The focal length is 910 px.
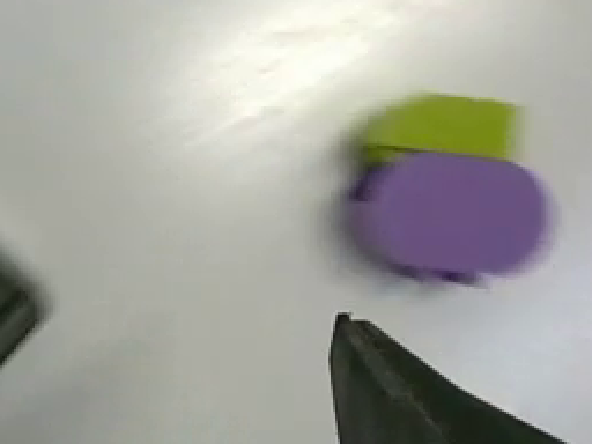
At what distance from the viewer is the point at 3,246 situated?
1.004ft

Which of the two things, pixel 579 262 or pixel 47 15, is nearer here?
pixel 47 15

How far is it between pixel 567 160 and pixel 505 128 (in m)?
0.049

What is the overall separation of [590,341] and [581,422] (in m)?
0.030

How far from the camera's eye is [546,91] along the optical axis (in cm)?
34.6

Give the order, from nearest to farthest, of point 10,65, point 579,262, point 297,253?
point 10,65, point 297,253, point 579,262

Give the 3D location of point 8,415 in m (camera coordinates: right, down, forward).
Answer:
(-0.101, 0.068, 0.307)

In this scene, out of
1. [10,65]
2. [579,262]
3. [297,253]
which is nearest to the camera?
[10,65]

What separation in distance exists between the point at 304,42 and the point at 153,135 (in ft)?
0.207

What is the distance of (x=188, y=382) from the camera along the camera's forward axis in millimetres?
320

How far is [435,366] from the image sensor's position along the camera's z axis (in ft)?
1.111

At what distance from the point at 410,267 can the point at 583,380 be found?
92 millimetres

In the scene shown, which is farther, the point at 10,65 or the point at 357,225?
the point at 357,225

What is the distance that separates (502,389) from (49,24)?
21.0 centimetres

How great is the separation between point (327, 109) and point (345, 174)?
2.4 centimetres

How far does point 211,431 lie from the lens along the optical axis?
1.055 ft

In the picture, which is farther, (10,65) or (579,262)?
(579,262)

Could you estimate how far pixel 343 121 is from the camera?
33.0 cm

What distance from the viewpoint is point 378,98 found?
1.091ft

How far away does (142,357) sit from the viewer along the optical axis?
1.038 ft

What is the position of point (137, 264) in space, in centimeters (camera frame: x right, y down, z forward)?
(-5.6, 1.5, 31.6)

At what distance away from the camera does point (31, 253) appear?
1.010ft

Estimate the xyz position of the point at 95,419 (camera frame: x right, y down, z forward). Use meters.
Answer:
(-0.071, 0.070, 0.313)
